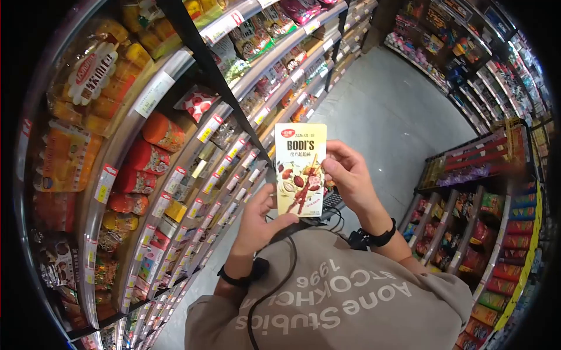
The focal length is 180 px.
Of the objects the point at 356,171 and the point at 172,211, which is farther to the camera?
the point at 172,211

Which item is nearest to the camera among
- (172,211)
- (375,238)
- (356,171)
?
(356,171)

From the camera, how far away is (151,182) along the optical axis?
17.95 inches

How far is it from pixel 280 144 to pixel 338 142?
0.318 feet

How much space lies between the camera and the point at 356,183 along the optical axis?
26.0cm

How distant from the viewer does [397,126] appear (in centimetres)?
162.0

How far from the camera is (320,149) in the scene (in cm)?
24.8

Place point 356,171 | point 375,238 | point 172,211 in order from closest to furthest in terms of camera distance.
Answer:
point 356,171 < point 375,238 < point 172,211

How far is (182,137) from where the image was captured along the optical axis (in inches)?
18.49

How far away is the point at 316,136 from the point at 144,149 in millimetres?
442

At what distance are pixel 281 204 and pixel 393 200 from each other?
1.616m

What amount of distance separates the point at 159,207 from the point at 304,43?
102.6 cm

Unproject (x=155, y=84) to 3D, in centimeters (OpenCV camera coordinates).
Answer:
(-26.0, -18.5, 24.7)

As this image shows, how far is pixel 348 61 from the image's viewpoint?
1618mm

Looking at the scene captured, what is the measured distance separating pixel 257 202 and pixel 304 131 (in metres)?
0.137

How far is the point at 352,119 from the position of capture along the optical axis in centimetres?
165.4

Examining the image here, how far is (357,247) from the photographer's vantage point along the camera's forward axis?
1.109ft

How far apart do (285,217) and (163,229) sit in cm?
70.6

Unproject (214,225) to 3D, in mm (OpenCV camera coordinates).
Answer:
(-523, 338, 1179)

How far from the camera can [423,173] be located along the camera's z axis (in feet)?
4.767

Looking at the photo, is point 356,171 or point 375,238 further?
point 375,238

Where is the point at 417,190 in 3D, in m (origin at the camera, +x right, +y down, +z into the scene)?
(1.281, 0.121, 1.433)
